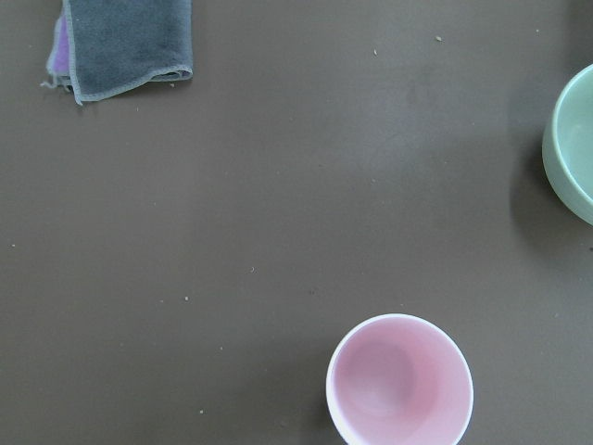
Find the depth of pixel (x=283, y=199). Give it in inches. 13 in
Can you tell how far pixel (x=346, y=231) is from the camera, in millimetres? 332 mm
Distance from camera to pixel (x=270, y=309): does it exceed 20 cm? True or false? true
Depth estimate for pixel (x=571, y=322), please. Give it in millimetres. 305 mm
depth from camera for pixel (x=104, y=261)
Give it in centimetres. 34 cm
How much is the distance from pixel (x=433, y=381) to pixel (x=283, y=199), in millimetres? 168 mm
